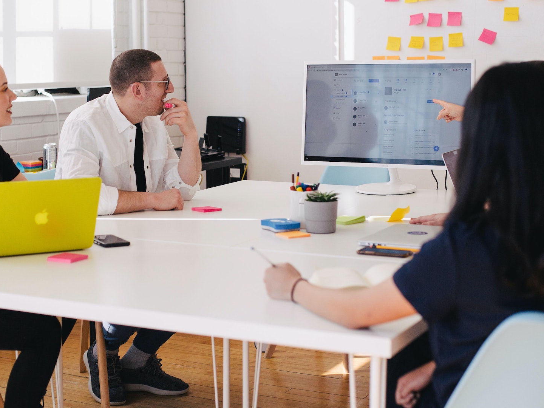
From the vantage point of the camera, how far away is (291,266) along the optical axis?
1324 mm

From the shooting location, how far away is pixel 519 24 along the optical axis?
11.8 feet

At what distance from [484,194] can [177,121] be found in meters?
1.56

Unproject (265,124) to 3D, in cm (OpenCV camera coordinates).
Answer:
(-4, -50, 439)

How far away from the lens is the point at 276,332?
1.13 meters

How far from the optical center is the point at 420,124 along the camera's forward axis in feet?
8.24

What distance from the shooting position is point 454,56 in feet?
12.4

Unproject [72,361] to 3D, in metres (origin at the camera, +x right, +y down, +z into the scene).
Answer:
(-0.82, 0.65, 2.84)

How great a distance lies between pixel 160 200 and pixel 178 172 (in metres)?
0.31

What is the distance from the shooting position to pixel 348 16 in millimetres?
4007

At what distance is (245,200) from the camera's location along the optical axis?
246 centimetres

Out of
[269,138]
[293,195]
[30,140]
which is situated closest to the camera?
[293,195]

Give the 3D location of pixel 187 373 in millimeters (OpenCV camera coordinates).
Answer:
(-325, 653, 2677)

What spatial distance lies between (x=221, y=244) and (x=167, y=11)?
9.87 feet

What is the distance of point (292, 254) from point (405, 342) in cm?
54

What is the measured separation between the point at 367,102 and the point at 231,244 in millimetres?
1037

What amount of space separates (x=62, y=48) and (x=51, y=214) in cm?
235

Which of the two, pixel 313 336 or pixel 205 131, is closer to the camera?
pixel 313 336

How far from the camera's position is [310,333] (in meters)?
1.12

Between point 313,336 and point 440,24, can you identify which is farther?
point 440,24

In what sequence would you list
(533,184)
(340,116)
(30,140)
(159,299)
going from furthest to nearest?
(30,140) > (340,116) > (159,299) > (533,184)

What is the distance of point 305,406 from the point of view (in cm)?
240

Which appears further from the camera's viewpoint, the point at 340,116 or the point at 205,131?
the point at 205,131
